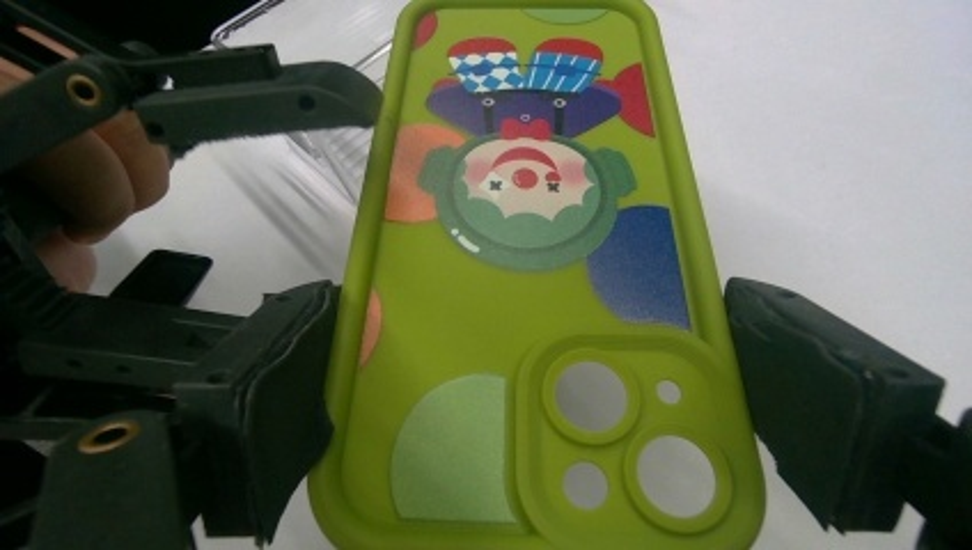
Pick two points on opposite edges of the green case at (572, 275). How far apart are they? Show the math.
True span ≈ 6.5 cm
Opposite edges: (347, 275), (716, 275)
Apparent span = 716 - 347 = 369 px
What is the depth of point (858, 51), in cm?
26.0
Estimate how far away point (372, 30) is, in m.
0.350
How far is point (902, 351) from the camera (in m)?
0.176
